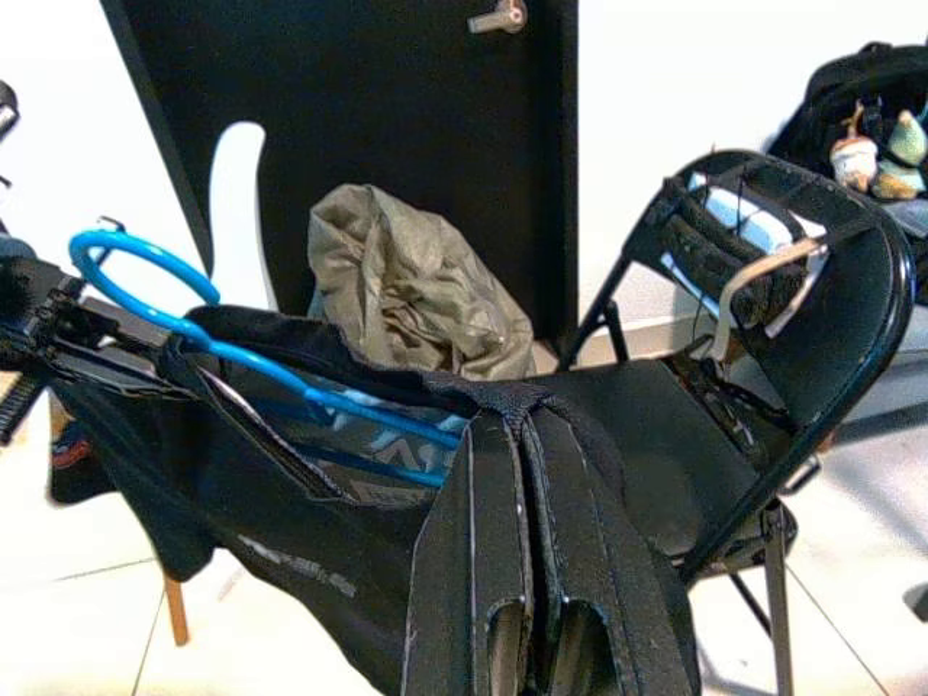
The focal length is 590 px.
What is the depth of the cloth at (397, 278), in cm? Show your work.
Physical size ≈ 38.4 cm
Edges: (310, 265), (509, 296)
Apparent size = √((509 − 310)² + (296 − 265)²) = 201 px
Depth = focal length × physical size ÷ apparent size = 590 × 38.4 ÷ 201 = 112.7 cm
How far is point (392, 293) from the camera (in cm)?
105.6
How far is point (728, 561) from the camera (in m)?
0.616
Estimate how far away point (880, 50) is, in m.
1.033
